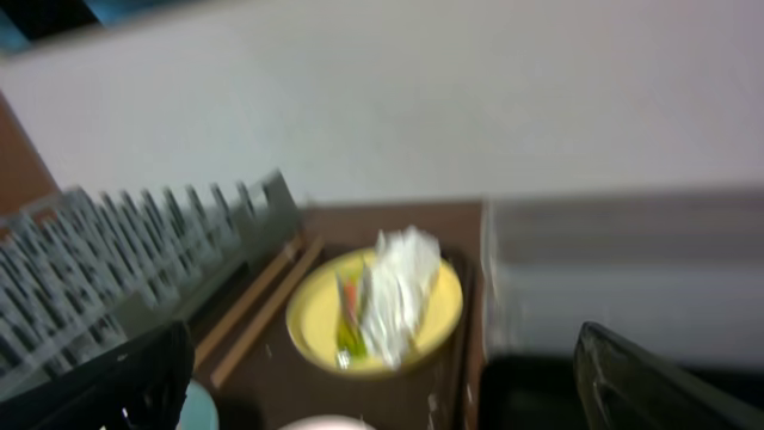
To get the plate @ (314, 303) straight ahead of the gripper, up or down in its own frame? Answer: down
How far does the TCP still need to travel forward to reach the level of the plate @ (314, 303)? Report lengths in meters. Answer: 0.287 m
